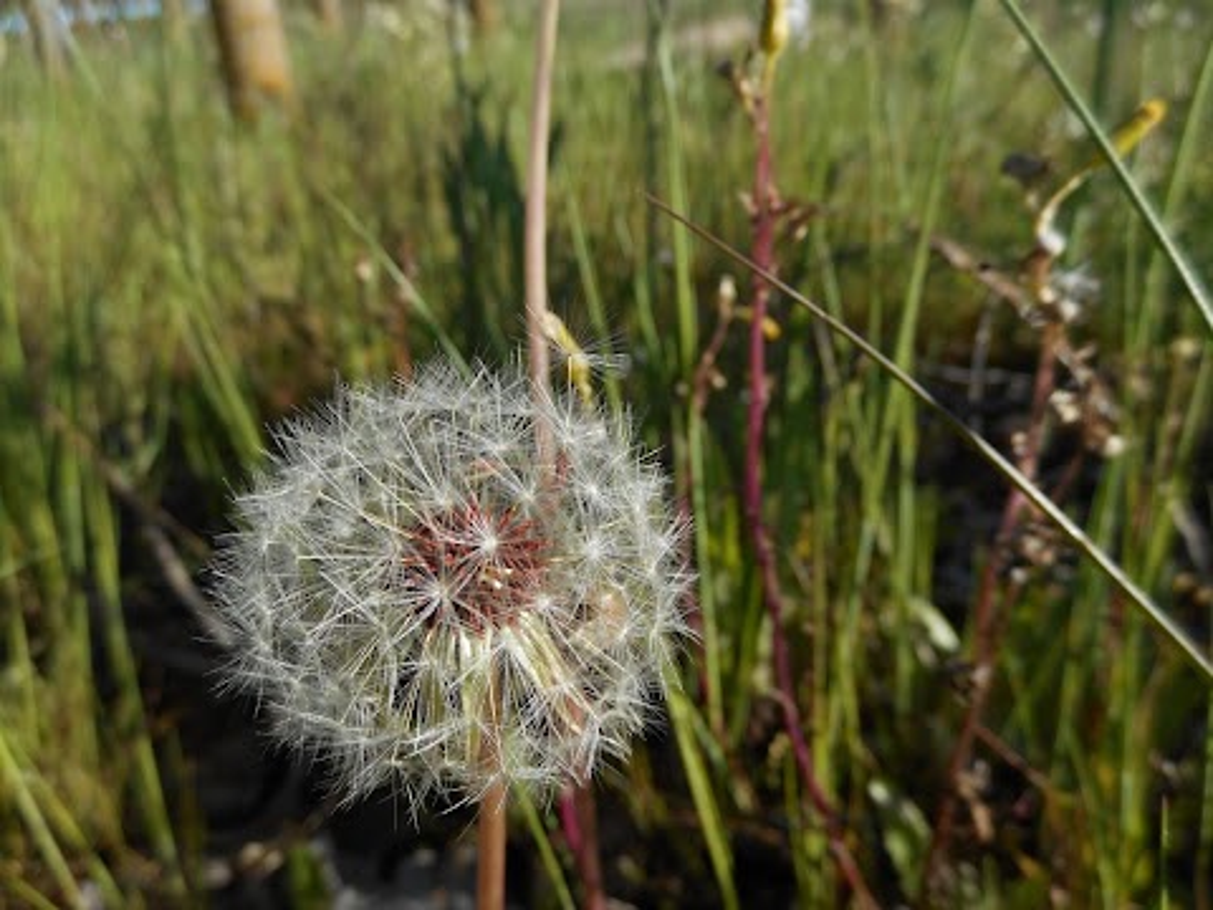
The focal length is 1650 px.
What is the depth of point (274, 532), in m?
0.166
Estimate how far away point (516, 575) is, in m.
0.162
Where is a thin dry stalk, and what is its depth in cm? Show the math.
Pixel: (989, 585)
Edge pixels: (928, 893), (1050, 261)
Size in pixels = √((1050 − 928)² + (893 − 261)²) = 644 px
Physical size ≈ 8.4 cm
Distance from the camera = focal length × physical size / size in pixels = 1650 × 8.4 / 644 = 21.5 cm
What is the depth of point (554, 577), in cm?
16.3
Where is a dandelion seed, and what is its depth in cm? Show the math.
Pixel: (453, 590)
Edge pixels: (216, 585), (686, 590)
Size in pixels = √((686 − 216)² + (590 − 585)²) = 470 px
Physical size ≈ 4.7 cm
Distance from the camera = focal length × physical size / size in pixels = 1650 × 4.7 / 470 = 16.5 cm
